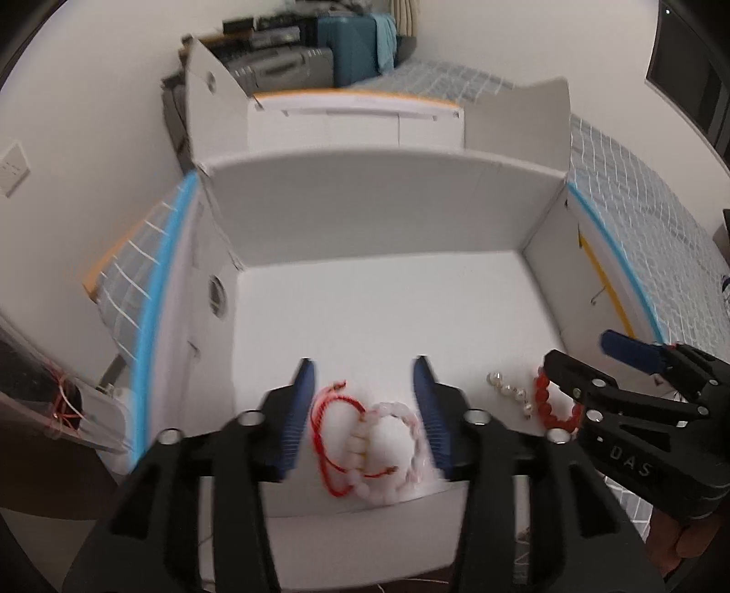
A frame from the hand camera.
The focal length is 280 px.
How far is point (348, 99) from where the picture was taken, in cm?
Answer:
~33.7 cm
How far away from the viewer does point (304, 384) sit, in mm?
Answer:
~101 mm
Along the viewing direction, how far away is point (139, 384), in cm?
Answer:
~8.5 cm
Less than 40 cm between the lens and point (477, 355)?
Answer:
yes
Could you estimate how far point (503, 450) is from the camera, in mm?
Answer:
~61 mm
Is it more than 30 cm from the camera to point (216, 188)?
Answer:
no
